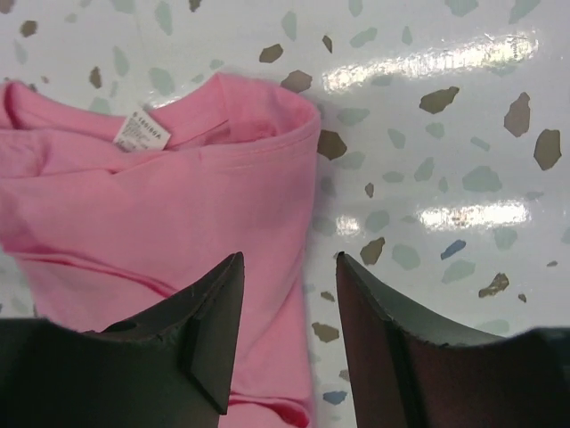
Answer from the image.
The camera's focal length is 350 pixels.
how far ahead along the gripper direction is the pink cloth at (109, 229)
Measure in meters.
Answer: 0.072 m.
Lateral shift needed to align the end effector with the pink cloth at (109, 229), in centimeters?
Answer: Left 12.9 cm.
